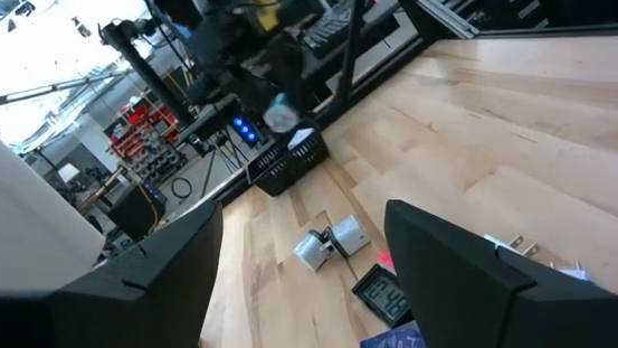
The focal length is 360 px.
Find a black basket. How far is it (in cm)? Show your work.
Position in the image: (283, 165)
Edges: (257, 184), (321, 134)
Size in pixels = sqrt((321 - 257)**2 + (184 - 134)**2) = 81 px
Physical size ~ 13.9 cm
Distance = focal length * physical size / size in pixels = 360 * 13.9 / 81 = 61.8 cm
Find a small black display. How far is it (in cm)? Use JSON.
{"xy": [377, 290], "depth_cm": 30.2}
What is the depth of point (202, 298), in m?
0.087
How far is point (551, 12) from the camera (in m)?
0.700
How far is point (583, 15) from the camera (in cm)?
69.3
